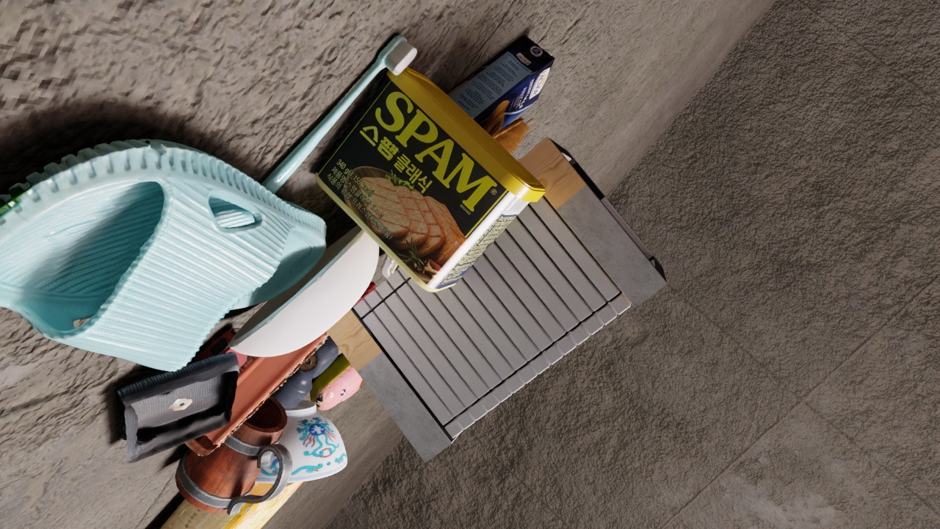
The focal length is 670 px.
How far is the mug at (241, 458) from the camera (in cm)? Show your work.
Endpoints: (179, 489), (286, 415)
Actual span ≈ 13.6 cm
Span in the image = √((286 - 179)² + (489 - 415)²) = 130 px
Depth = focal length × actual span / span in the image = 670 × 13.6 / 130 = 70.1 cm
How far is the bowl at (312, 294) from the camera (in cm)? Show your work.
Endpoints: (250, 356), (377, 244)
Actual span ≈ 13.8 cm
Span in the image = √((377 - 250)² + (356 - 244)²) = 169 px
Depth = focal length × actual span / span in the image = 670 × 13.8 / 169 = 54.7 cm
